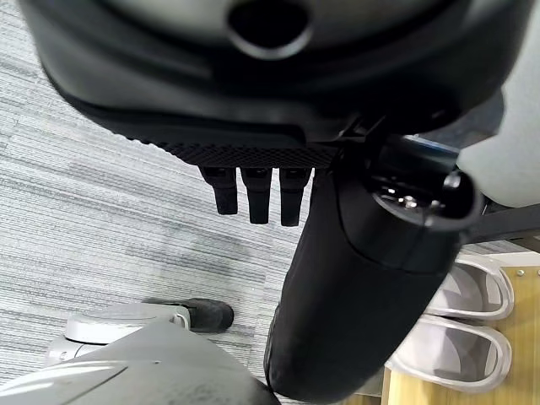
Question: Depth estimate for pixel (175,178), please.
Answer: around 55.9 cm

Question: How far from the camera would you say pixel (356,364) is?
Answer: around 6.3 cm

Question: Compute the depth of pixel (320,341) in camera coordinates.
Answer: around 6.2 cm

